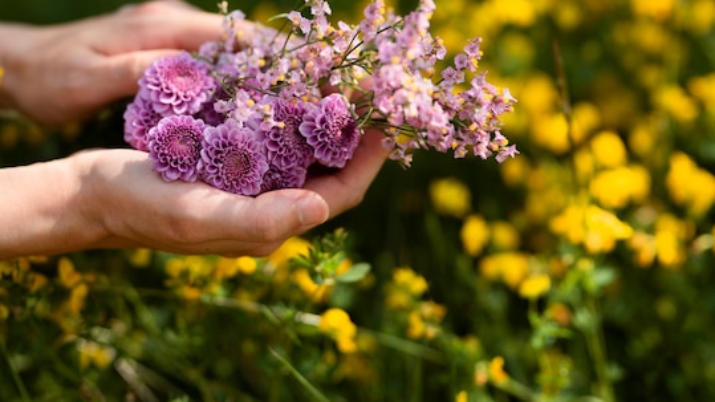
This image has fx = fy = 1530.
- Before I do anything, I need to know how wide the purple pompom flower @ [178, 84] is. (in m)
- Roughly 0.046 meters.
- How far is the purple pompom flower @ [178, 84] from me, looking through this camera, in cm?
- I'd estimate 90.6 centimeters.
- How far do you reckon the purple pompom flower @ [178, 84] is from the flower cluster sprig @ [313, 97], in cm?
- Just about 8.7 centimeters.
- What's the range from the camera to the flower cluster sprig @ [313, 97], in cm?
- Depth: 87.4 centimeters.
